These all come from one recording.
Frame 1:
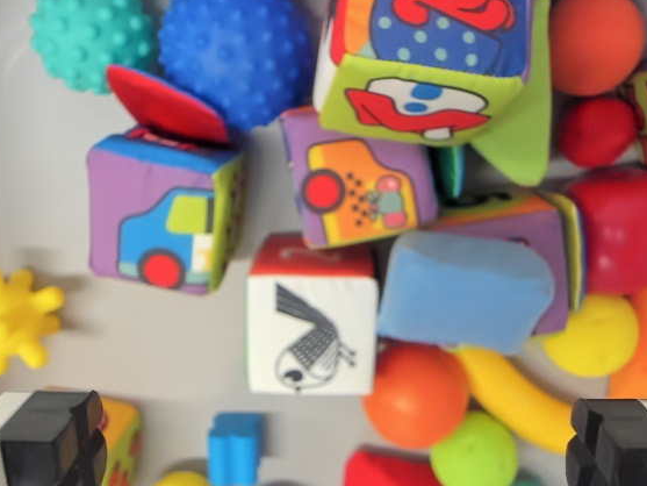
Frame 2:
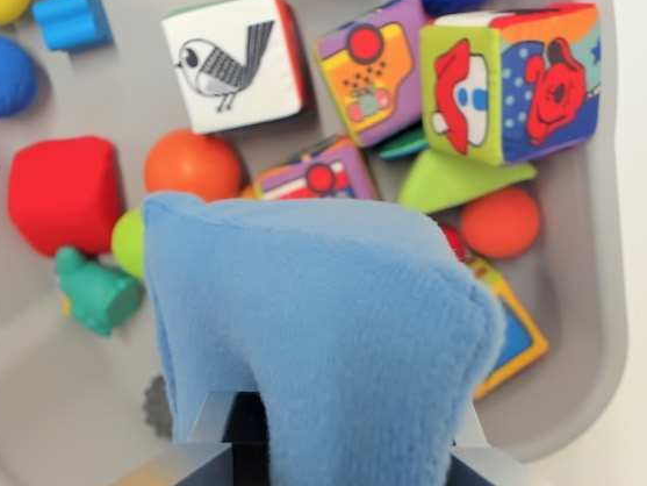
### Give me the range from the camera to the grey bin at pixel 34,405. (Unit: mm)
504 millimetres

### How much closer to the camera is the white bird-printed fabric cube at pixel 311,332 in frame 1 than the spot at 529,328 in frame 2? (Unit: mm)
98 millimetres

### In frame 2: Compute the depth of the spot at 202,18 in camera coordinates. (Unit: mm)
399 millimetres

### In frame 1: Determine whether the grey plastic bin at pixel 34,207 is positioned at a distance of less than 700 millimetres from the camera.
yes

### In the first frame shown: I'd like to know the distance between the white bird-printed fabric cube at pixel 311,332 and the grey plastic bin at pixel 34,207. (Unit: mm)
220 millimetres

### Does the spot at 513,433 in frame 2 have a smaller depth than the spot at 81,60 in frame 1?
no

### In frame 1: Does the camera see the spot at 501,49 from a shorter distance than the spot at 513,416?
yes

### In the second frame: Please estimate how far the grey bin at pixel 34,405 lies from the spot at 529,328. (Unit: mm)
413 millimetres

